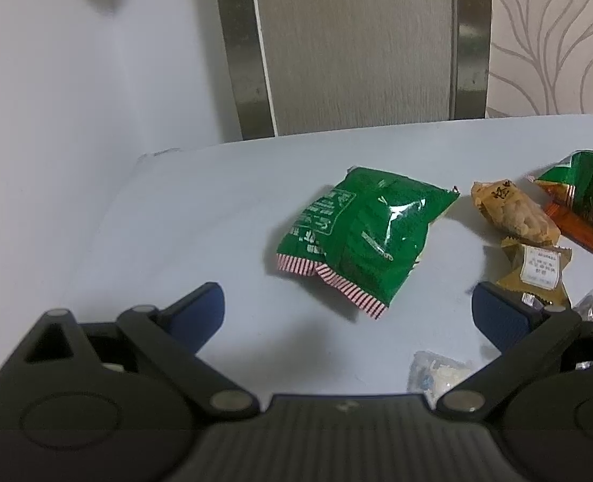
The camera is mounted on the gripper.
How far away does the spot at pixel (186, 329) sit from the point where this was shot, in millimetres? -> about 114 millimetres
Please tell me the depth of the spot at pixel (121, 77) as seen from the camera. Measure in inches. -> about 22.3 inches
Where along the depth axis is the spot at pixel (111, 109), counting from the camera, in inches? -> about 21.6 inches
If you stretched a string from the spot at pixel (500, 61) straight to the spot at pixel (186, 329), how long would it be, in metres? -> about 0.643 metres
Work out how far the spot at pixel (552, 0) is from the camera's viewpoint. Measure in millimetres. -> about 453 millimetres
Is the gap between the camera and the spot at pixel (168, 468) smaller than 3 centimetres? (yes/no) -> no
